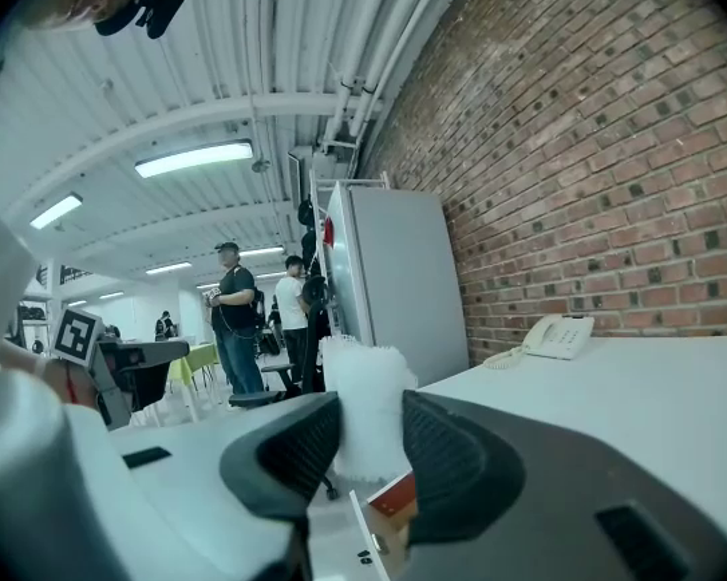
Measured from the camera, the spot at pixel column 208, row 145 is 50 in away.
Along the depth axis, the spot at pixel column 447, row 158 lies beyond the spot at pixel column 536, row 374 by 22 in.
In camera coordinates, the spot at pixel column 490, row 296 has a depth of 33 in.
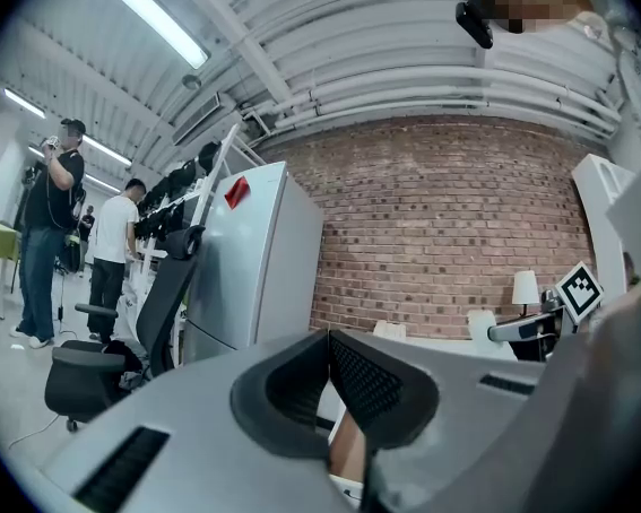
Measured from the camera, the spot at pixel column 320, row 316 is 44 in away.
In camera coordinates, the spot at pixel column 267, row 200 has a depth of 27 in.
